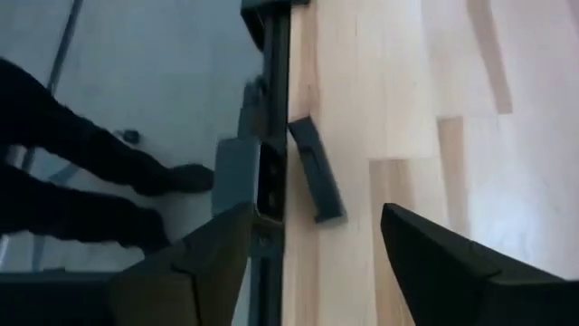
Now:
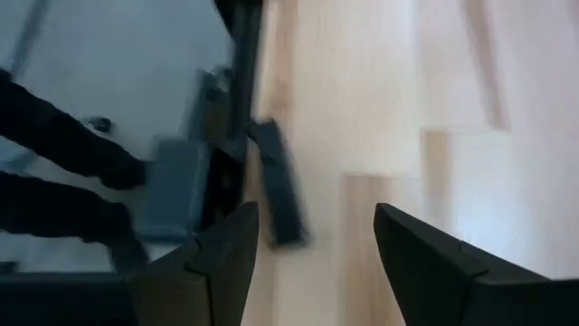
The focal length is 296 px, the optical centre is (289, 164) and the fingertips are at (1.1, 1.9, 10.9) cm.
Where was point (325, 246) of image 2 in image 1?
[357, 222]
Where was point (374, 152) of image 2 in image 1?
[396, 139]
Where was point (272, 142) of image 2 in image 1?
[310, 135]
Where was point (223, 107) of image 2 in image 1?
[263, 110]
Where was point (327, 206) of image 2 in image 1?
[357, 187]
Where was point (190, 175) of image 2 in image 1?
[248, 166]
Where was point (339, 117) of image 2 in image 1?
[362, 111]
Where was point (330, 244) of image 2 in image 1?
[361, 220]
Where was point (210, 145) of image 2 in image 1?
[260, 141]
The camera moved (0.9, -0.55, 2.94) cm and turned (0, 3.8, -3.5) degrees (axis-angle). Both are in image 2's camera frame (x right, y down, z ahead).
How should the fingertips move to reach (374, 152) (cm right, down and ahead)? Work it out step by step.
Match in image 1: (396, 139)
Lens distortion: small
Corrected for the turn = (396, 139) rotated by (0, -3.8, 3.5) degrees = (376, 145)
Disparity in y = 145 - 152 = -7 px, too small to triangulate
Depth ≈ 16.3 cm
Right of the camera = (x - centre x) × depth / focal length = (374 - 289) × 16.3 / 296 = 4.7 cm
Down from the camera = (y - centre y) × depth / focal length = (152 - 164) × 16.3 / 296 = -0.7 cm
Offset = (right, down, depth) - fingertips = (4.7, -0.7, 16.3) - (1.1, 1.9, 10.9) = (3.6, -2.6, 5.4) cm
Is that point where the fingertips would close? no
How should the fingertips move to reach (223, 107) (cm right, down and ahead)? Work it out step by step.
Match in image 1: (263, 110)
Lens distortion: small
Corrected for the turn = (263, 110) rotated by (0, -3.8, 3.5) degrees = (246, 107)
Disparity in x = 246 - 223 = 23 px
Pixels from centre = 246 - 289 = -43 px
Depth = (focal length × move right - pixels from centre × move ahead) / disparity = (296 × 0.9 - (-43) × 2.94) / 23 = (266.4 - (-126.42)) / 23 = 392.82 / 23 = 17.1 cm
Right of the camera = (x - centre x) × depth / focal length = (223 - 289) × 17.1 / 296 = -3.8 cm
Down from the camera = (y - centre y) × depth / focal length = (107 - 164) × 17.1 / 296 = -3.3 cm
Offset = (right, down, depth) - fingertips = (-3.8, -3.3, 17.1) - (1.1, 1.9, 10.9) = (-4.9, -5.2, 6.2) cm
Is that point where the fingertips would close? no
